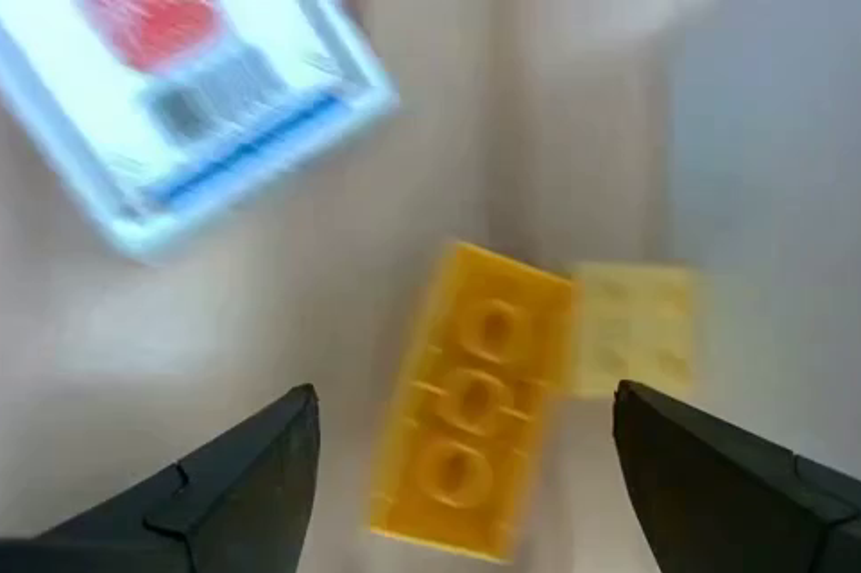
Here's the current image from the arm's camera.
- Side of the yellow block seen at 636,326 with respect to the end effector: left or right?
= right
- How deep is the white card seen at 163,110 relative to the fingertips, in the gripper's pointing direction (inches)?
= 0.9
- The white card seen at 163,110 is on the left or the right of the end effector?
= left
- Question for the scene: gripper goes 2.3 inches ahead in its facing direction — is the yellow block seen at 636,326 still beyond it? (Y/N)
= N
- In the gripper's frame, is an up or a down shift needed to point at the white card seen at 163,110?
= up
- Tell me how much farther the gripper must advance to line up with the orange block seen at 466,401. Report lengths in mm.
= 15
